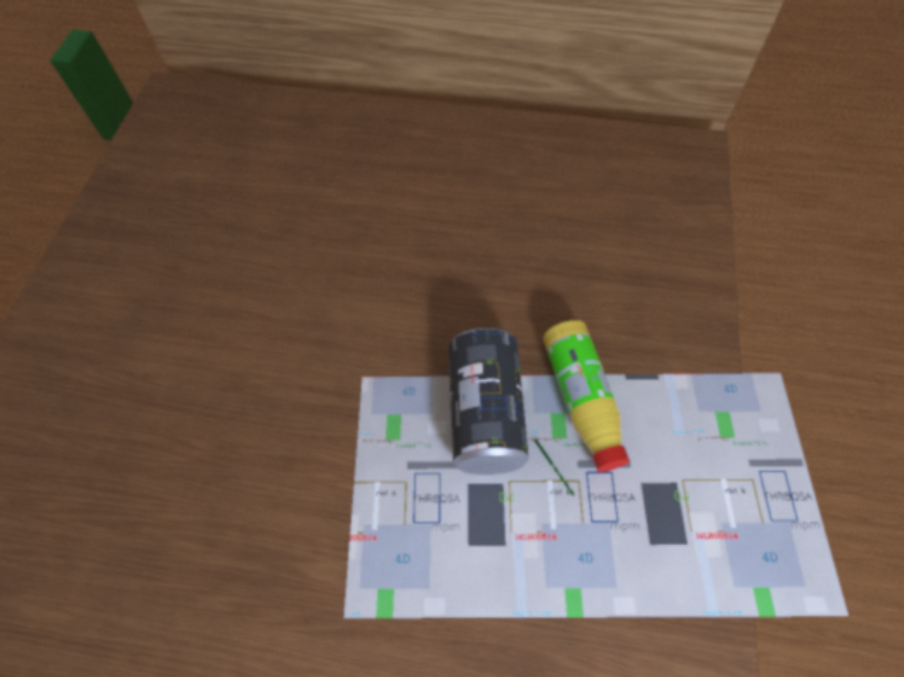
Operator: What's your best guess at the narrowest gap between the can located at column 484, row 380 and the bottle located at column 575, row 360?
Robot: 0.03m
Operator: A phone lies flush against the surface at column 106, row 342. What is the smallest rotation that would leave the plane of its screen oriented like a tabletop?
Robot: 0°
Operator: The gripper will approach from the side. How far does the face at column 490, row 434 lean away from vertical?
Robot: 89°
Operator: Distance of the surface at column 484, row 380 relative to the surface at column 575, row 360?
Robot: 0.09m
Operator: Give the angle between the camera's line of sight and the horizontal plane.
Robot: 61°
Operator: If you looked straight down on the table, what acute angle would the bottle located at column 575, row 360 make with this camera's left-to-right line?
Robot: 77°
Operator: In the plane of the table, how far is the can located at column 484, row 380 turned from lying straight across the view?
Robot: 88°
